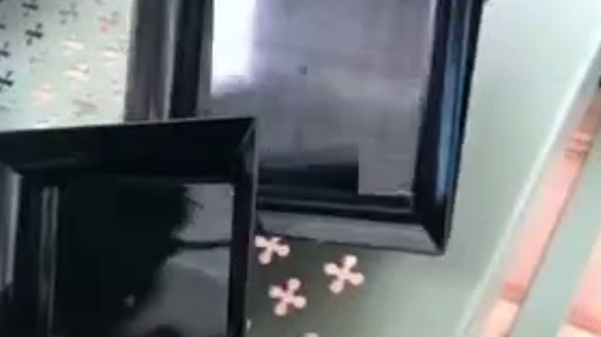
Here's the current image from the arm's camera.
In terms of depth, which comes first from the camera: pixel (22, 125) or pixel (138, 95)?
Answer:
pixel (138, 95)
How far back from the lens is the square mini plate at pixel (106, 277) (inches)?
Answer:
4.9
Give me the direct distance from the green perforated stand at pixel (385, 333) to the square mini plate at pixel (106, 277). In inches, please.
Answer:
2.0
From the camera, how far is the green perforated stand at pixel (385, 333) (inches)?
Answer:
4.7
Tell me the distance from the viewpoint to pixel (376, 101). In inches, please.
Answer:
5.0
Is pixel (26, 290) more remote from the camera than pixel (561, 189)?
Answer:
no
